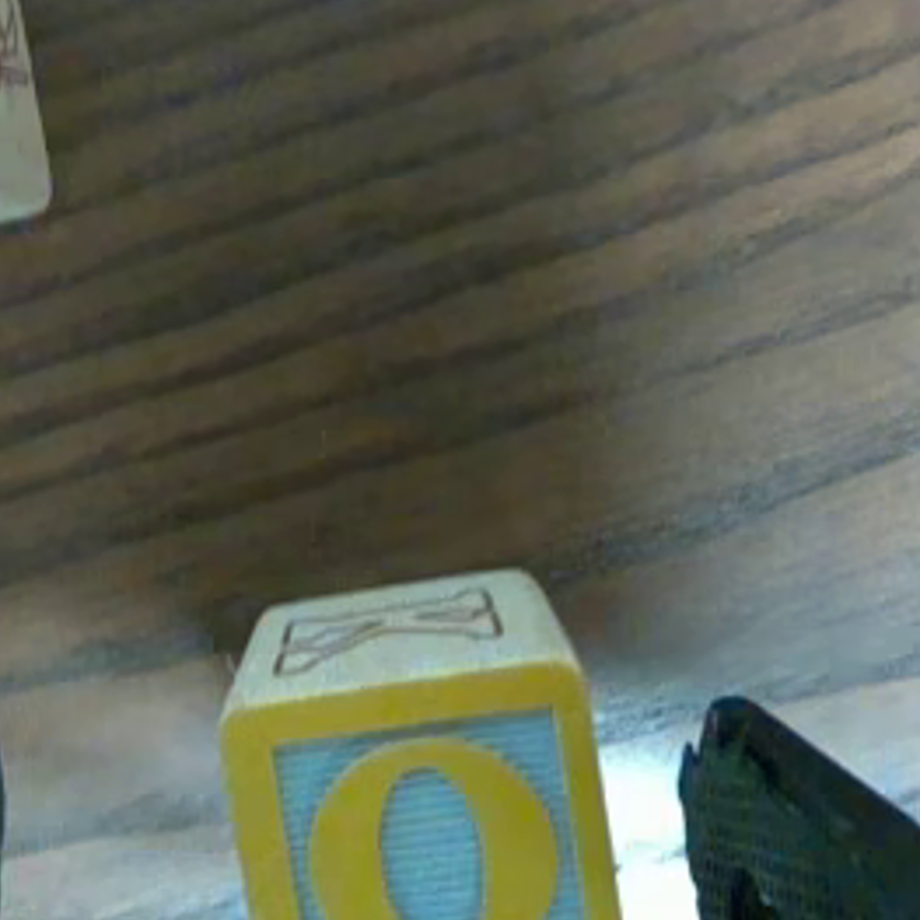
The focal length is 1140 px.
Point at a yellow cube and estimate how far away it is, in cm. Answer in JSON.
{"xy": [414, 792], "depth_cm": 9.0}
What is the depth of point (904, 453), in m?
0.117
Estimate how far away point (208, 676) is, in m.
0.121
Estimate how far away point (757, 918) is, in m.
0.077
